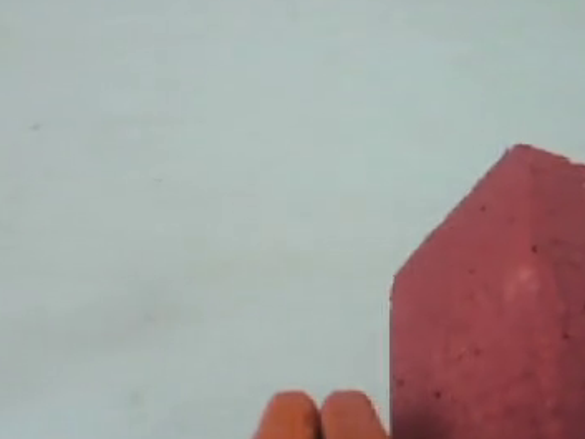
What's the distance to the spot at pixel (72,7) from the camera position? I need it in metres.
0.323 metres

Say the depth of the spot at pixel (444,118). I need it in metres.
0.321 metres

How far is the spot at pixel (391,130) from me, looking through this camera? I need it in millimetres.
315 millimetres

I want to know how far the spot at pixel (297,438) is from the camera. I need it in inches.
3.9 inches

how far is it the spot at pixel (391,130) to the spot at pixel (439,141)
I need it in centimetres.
1.9 centimetres

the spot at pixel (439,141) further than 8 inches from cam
yes

